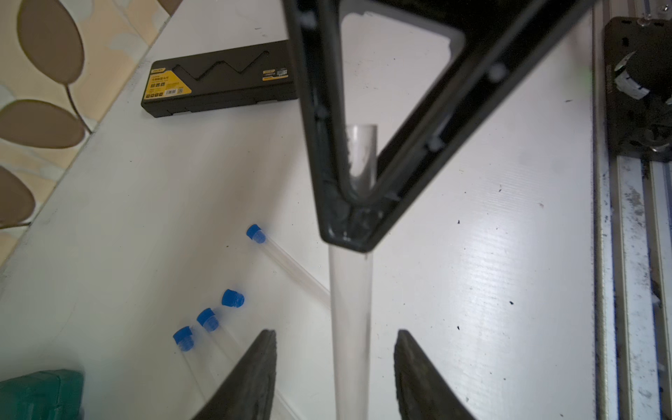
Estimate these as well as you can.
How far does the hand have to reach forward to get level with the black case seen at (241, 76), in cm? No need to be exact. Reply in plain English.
Depth-wise, along the approach, the black case seen at (241, 76) lies in front of the fingers by 33 centimeters.
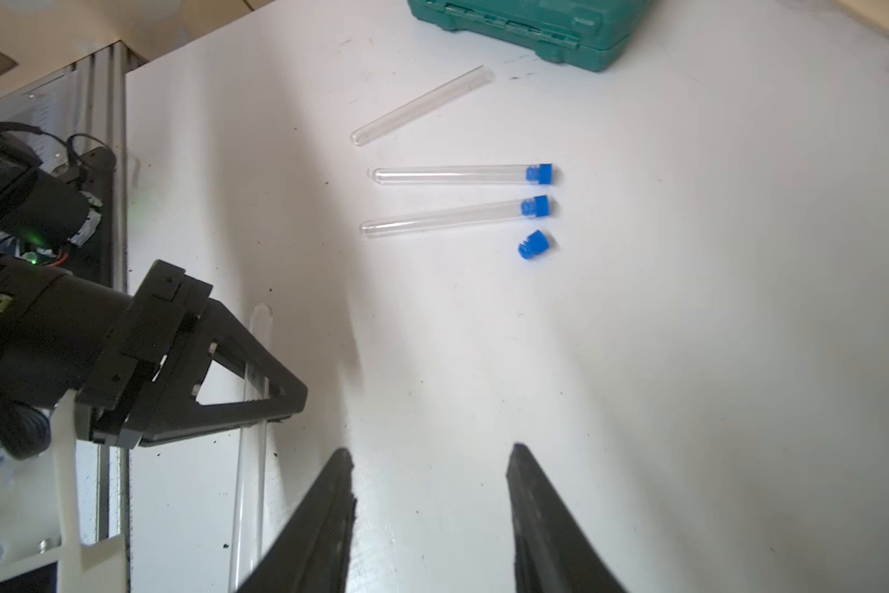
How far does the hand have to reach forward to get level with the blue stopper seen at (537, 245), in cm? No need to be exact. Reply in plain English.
Depth-wise, along the approach, the blue stopper seen at (537, 245) lies in front of the fingers by 20 centimeters.
